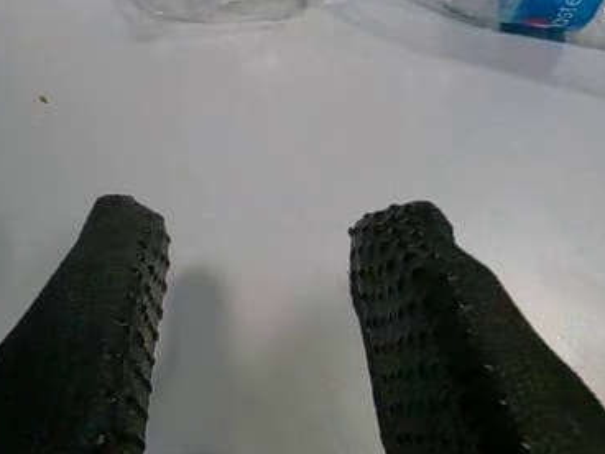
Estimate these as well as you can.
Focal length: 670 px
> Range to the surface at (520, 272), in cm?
16.8
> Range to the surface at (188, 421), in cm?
13.3
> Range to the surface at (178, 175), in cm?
17.1
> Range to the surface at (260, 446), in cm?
13.3
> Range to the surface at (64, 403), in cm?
6.0
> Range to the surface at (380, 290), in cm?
9.6
